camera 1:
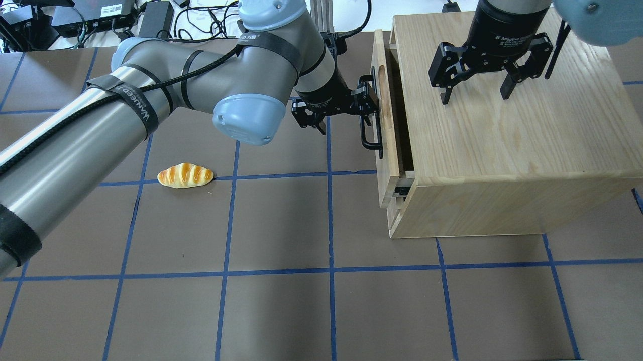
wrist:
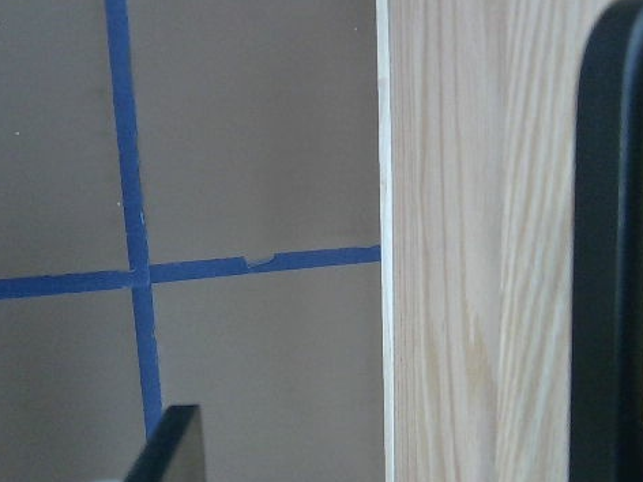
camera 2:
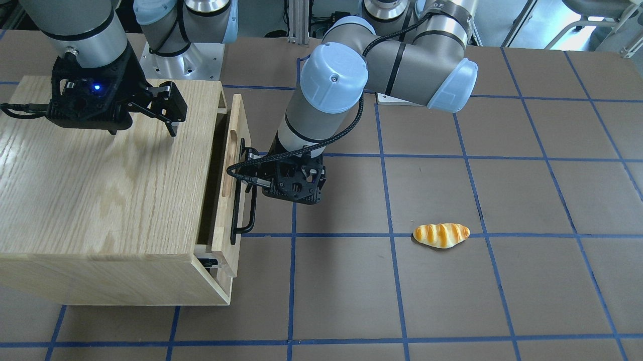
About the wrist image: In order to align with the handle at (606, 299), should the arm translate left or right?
Right
